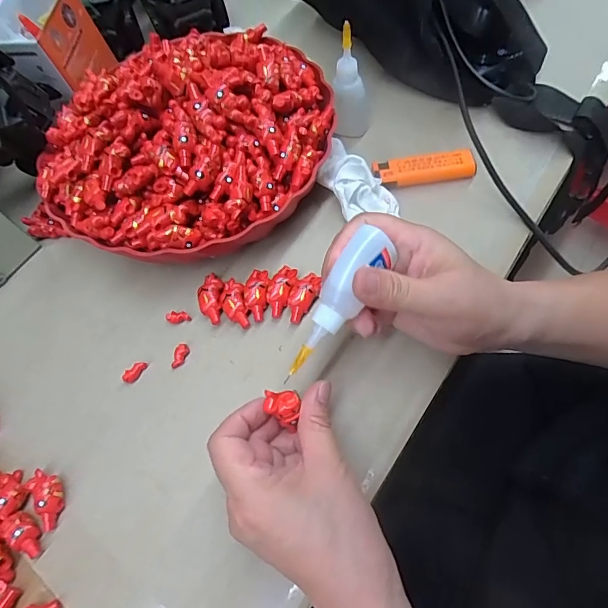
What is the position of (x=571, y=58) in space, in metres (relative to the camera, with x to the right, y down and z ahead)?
(0.283, -0.260, 0.456)

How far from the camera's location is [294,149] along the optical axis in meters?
0.309

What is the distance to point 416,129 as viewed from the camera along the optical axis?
396 millimetres

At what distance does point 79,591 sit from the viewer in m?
0.259

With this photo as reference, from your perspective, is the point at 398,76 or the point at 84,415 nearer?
the point at 84,415

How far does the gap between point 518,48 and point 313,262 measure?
255 mm

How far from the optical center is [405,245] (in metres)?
0.245

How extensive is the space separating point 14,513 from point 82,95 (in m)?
0.292

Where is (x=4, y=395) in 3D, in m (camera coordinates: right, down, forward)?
(-0.224, 0.069, 0.322)

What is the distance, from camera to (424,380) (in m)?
0.291

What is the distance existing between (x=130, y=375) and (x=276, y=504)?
0.523ft

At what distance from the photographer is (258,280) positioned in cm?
32.1

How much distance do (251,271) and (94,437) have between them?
0.164 m

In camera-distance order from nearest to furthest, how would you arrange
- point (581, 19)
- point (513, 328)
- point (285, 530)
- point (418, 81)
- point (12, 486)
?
point (285, 530) < point (513, 328) < point (12, 486) < point (418, 81) < point (581, 19)

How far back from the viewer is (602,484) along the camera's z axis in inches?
8.58

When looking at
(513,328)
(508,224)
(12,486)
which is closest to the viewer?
(513,328)

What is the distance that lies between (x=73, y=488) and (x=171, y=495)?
0.068 metres

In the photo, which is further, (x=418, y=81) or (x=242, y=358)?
(x=418, y=81)

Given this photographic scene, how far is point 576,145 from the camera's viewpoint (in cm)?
36.2

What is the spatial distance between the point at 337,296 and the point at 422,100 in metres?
0.266

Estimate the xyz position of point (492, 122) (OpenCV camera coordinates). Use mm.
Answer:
(163, -157, 374)

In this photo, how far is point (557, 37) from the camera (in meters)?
0.453

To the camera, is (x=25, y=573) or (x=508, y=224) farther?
(x=508, y=224)
